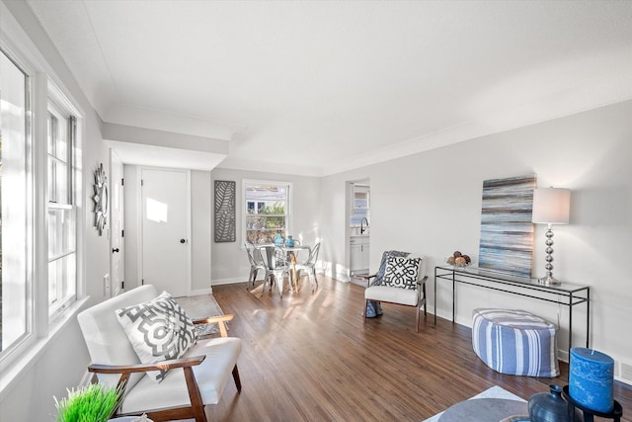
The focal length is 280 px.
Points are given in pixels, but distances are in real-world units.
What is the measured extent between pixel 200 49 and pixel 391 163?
3527 mm

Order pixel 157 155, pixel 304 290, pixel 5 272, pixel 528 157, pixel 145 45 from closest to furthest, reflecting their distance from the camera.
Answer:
pixel 5 272 → pixel 145 45 → pixel 528 157 → pixel 157 155 → pixel 304 290

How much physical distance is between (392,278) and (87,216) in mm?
3445

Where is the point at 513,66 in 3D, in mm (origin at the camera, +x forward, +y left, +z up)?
(2268, -1578, 1149)

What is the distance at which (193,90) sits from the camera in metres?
2.72

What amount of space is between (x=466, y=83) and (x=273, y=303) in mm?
3837

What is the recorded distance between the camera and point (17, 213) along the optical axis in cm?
143

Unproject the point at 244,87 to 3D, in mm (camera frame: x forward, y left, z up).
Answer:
(2633, 662, 1142)

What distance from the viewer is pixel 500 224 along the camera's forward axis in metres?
3.24

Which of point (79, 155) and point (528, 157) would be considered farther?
point (528, 157)

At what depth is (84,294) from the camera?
230cm

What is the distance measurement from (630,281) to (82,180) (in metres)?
4.60

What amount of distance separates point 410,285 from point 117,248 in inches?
159

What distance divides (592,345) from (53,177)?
464cm

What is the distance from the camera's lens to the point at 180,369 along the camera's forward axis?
5.95 feet

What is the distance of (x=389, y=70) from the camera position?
233 centimetres

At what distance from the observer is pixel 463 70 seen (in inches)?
91.4

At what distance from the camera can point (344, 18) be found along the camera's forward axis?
1.71 m

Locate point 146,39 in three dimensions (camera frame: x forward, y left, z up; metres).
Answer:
(1.91, 1.14, 1.16)

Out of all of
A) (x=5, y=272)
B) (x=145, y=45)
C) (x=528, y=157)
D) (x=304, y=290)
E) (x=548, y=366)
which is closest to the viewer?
(x=5, y=272)

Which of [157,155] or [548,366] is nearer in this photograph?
[548,366]

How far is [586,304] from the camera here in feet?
8.51

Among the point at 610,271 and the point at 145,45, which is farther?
the point at 610,271
